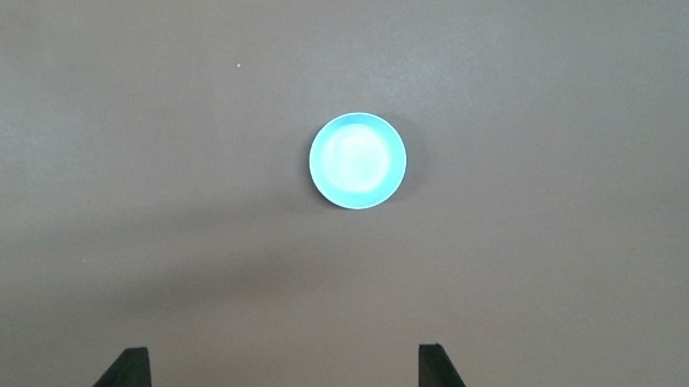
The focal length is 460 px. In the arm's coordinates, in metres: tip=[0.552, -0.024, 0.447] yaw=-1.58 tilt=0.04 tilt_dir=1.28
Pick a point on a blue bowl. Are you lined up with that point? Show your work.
Blue bowl: pixel (357, 153)
Where the gripper would land: (317, 197)
Error right in the image ≈ 0.051 m
Error up in the image ≈ 0.058 m
Image right, in the arm's axes = (cos(yaw), sin(yaw)) = (cos(-1.58), sin(-1.58)) = (-0.009, -1.000)
Image up, in the arm's axes = (-sin(yaw), cos(yaw)) = (1.000, -0.009)
Move = error right · image right + error up · image up = 0.051 · (-0.009, -1.000) + 0.058 · (1.000, -0.009) = (0.058, -0.052) m
New position = tip + move = (0.552, -0.024) + (0.058, -0.052) = (0.610, -0.076) m
Distance to move = √(0.058² + (-0.052)²) = 0.078 m
Lined up (within 0.02 m)? 0.078 ≥ 0.02, so no
